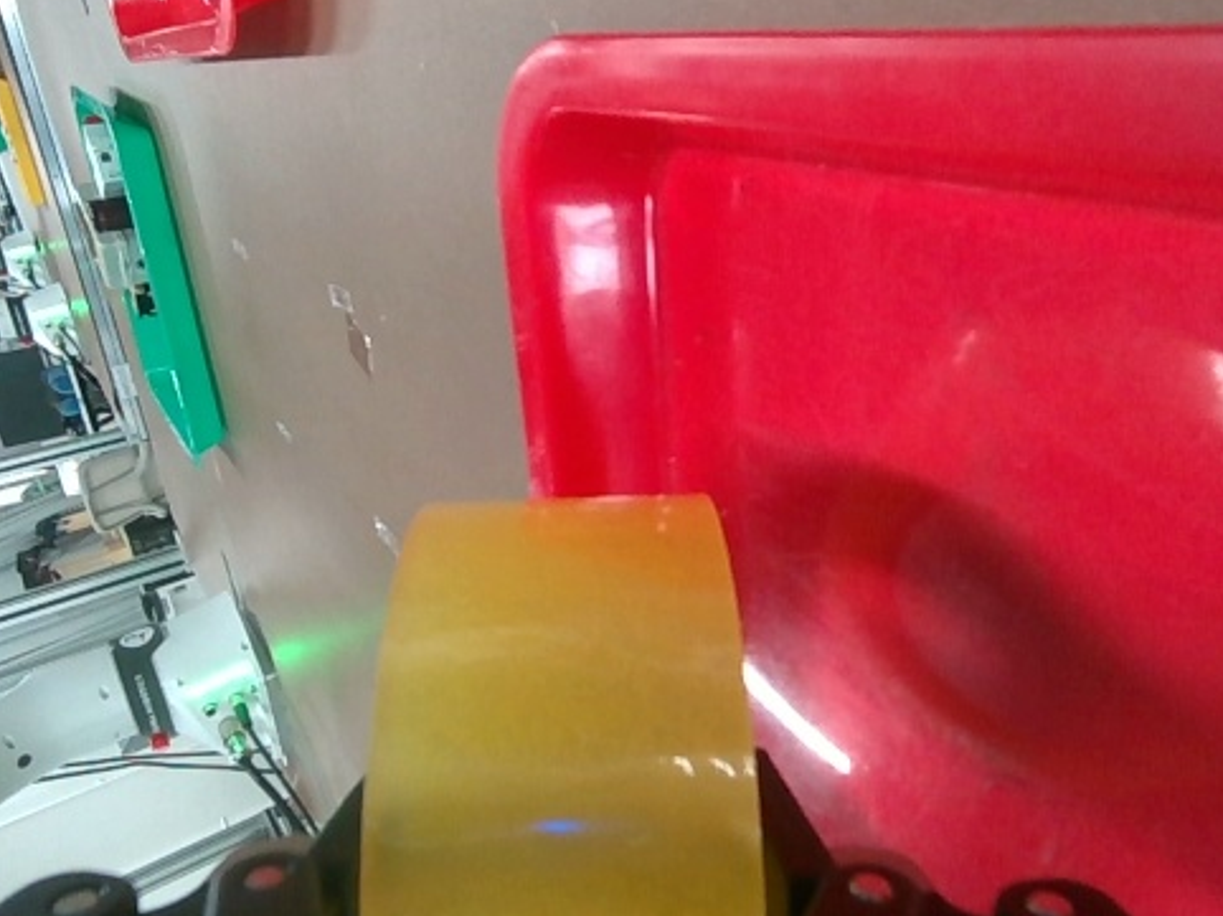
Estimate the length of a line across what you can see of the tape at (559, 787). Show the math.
Real span ~ 4.9 cm
Opposite edges: (369, 767), (754, 767)
Span in the image = 754 - 369 = 385 px
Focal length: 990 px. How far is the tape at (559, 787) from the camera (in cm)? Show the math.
Depth = focal length * real span / span in the image = 990 * 4.9 / 385 = 12.6 cm
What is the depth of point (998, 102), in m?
0.116
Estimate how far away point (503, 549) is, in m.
0.152
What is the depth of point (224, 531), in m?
1.157
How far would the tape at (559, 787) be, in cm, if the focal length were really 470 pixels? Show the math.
Depth = focal length * real span / span in the image = 470 * 4.9 / 385 = 6.0 cm
